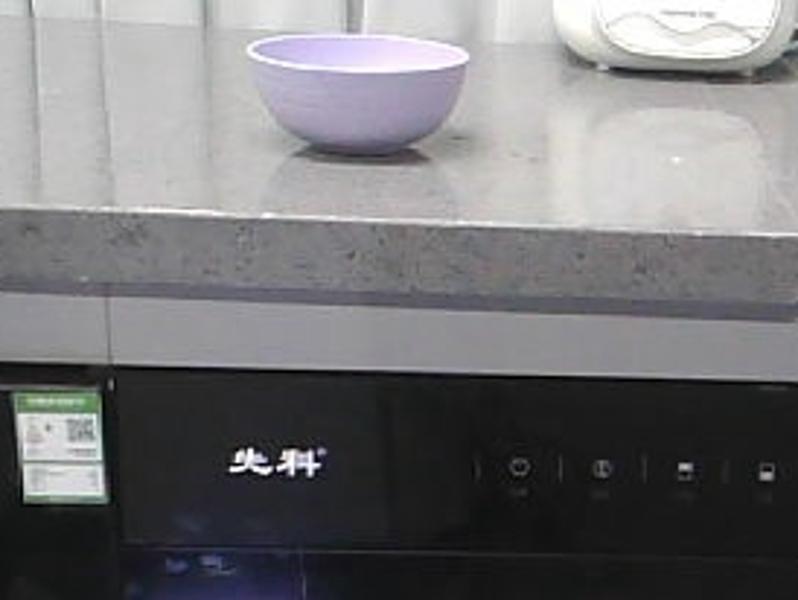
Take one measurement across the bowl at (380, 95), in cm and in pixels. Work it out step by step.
Real span ≈ 11.6 cm
Opposite edges: (258, 89), (456, 100)
Span in pixels = √((456 − 258)² + (100 − 89)²) = 198 px
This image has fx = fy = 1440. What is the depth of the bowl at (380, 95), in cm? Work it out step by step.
Depth = focal length × real span / span in pixels = 1440 × 11.6 / 198 = 84.4 cm
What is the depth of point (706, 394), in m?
0.809
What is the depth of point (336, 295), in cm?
77.2
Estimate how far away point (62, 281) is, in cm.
76.1
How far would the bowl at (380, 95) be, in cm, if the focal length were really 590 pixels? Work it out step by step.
Depth = focal length × real span / span in pixels = 590 × 11.6 / 198 = 34.6 cm
